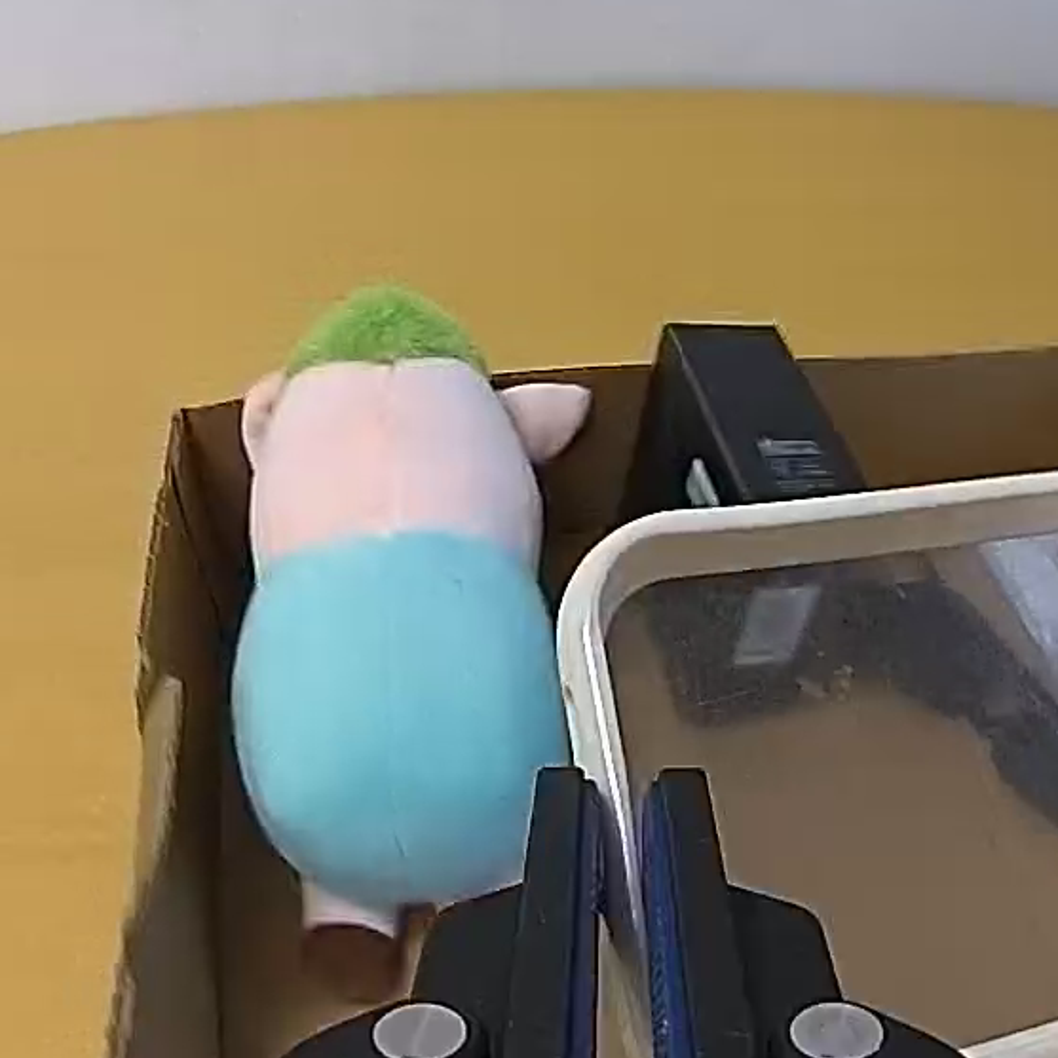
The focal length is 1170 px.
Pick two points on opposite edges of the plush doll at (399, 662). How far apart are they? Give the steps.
Real size ≈ 21.1 cm
Opposite edges: (381, 979), (421, 298)
Size in the image = √((421 - 381)² + (979 - 298)²) = 682 px
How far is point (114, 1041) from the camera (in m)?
0.229
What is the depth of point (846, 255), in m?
0.690
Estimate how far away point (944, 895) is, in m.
0.137
